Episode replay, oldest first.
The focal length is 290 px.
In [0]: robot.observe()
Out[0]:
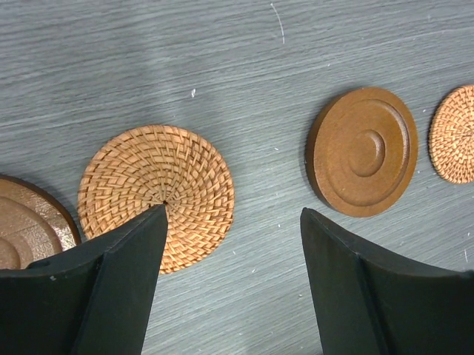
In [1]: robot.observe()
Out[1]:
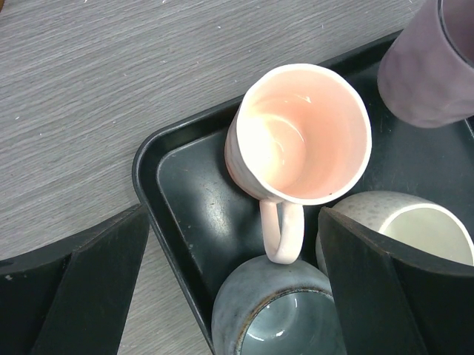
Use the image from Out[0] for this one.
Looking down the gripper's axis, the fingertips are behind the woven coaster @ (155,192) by 3.7 cm.
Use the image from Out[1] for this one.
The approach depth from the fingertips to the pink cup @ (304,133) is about 10.9 cm.
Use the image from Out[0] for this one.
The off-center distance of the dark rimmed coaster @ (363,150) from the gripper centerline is 10.9 cm to the right.
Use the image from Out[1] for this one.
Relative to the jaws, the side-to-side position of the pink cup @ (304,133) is 6.0 cm to the right.
